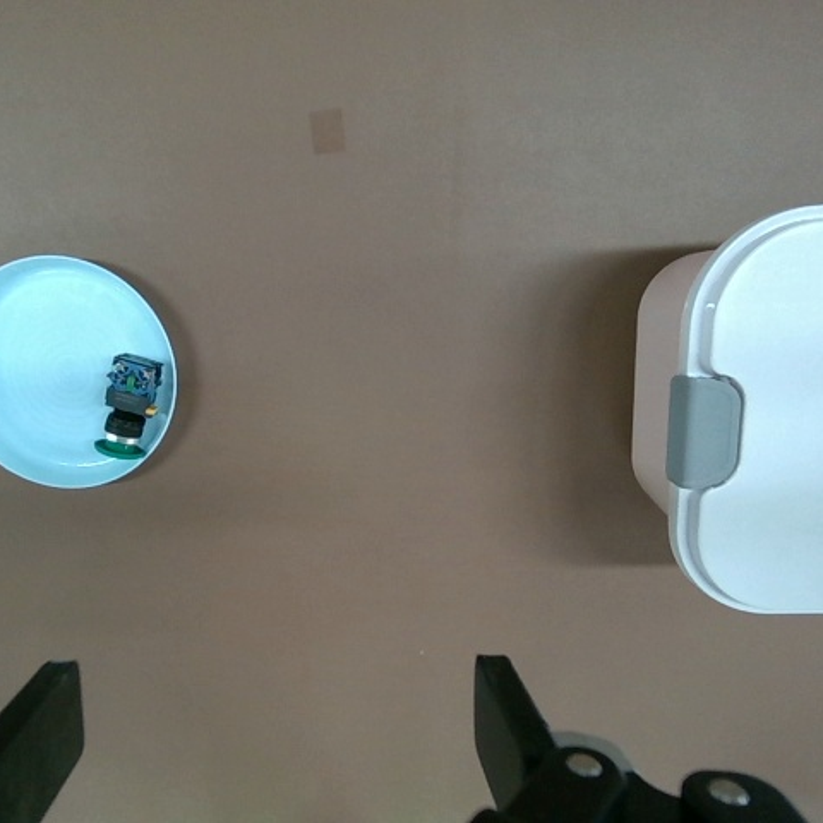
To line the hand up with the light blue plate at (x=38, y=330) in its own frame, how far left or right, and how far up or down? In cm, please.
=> left: 21.8 cm, then up: 10.1 cm
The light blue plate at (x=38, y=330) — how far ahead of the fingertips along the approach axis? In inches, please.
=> 14.7 in
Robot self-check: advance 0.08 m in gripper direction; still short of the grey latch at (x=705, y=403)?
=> yes
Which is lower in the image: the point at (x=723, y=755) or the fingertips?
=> the point at (x=723, y=755)
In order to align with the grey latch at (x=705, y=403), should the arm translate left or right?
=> right
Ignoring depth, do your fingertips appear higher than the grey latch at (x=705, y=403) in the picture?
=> no
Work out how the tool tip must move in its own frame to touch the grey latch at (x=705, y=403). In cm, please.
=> right: 21.8 cm, then up: 5.3 cm, then forward: 20.2 cm
